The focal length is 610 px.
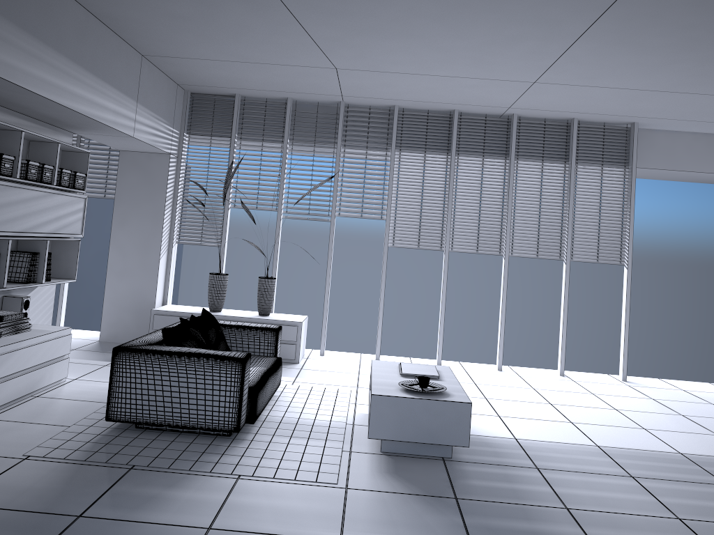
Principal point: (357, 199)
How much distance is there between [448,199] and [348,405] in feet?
10.0

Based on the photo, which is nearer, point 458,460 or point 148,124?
point 458,460

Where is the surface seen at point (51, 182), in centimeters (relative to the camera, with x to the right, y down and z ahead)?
(-260, -15, 522)

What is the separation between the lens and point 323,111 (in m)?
7.80

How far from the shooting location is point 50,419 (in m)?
4.16

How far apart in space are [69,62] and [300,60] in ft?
6.76

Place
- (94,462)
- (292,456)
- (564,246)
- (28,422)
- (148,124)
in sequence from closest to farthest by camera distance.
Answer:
(94,462), (292,456), (28,422), (148,124), (564,246)

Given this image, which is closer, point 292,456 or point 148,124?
point 292,456

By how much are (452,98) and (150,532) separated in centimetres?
532

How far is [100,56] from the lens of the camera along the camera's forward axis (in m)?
5.26

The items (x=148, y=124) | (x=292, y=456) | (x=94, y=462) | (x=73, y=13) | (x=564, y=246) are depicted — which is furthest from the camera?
(x=564, y=246)

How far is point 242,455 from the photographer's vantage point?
375cm

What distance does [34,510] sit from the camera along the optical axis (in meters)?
2.84

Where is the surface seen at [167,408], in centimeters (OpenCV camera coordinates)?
(-123, 136, 399)

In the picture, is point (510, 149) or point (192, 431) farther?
point (510, 149)

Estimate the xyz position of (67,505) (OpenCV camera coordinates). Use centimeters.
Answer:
(-138, 146, 292)

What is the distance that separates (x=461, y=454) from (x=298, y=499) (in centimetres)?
137

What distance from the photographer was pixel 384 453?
13.2 feet

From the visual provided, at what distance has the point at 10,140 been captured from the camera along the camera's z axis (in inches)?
187

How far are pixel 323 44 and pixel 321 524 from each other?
3796 mm

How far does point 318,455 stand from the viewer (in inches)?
152

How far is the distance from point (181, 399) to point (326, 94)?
4147 mm

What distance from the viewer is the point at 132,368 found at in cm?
401
